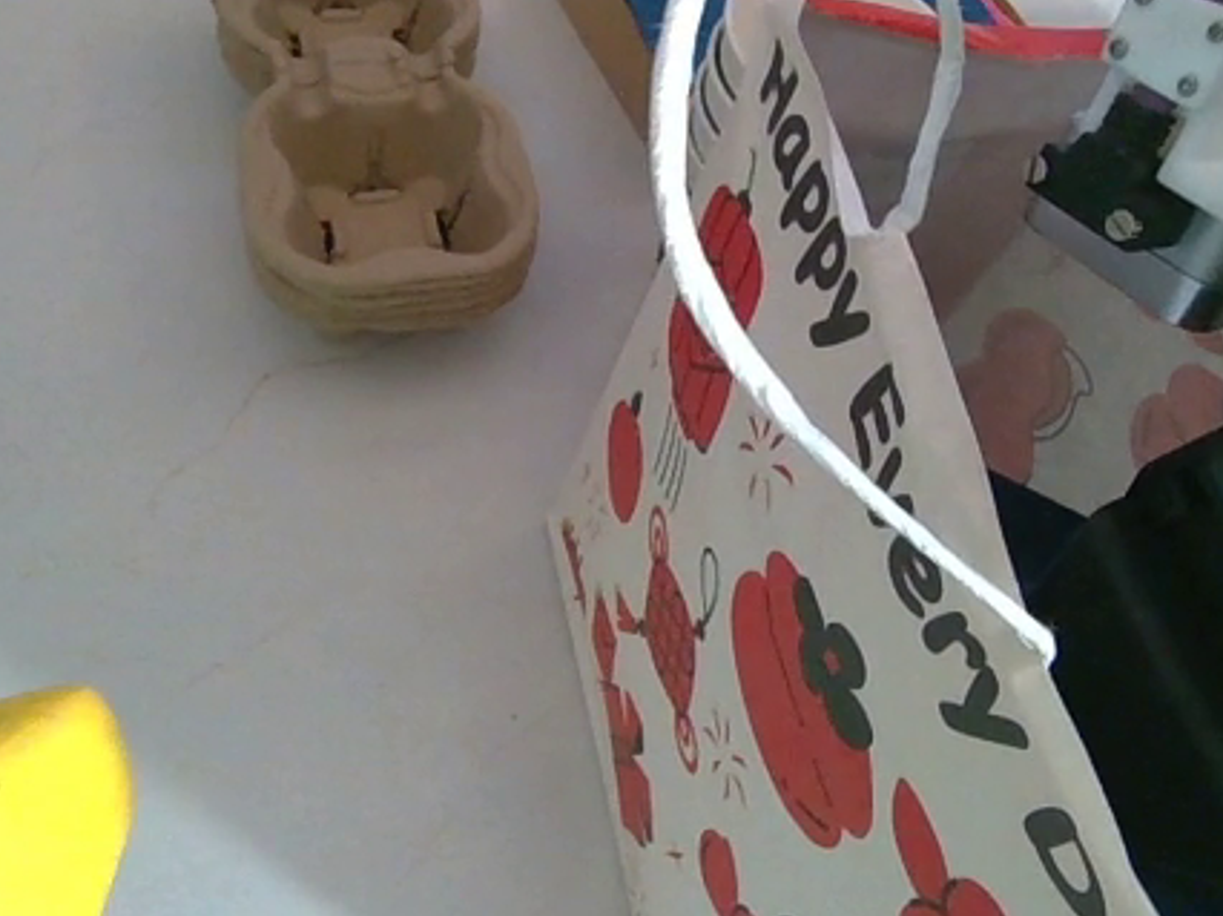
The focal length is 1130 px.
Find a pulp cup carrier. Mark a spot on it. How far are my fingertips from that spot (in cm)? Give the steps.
Where the fingertips would meet: pixel (686, 743), depth: about 9.4 cm
Pulp cup carrier: pixel (366, 113), depth: about 43.8 cm
Ahead = object depth - fingertip depth = 43.8 - 9.4 = 34.4 cm
Right of the fingertips: about -11.9 cm
Down from the fingertips: about -11.6 cm
Straight-line distance = sqrt(ahead^2 + right^2 + down^2) = sqrt(34.4^2 + (-11.9)^2 + (-11.6)^2) = 38.2 cm
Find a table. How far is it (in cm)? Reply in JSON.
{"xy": [33, 501], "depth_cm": 38.4}
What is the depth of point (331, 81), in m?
0.434
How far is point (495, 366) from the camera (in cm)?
46.2
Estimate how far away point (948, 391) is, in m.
0.176
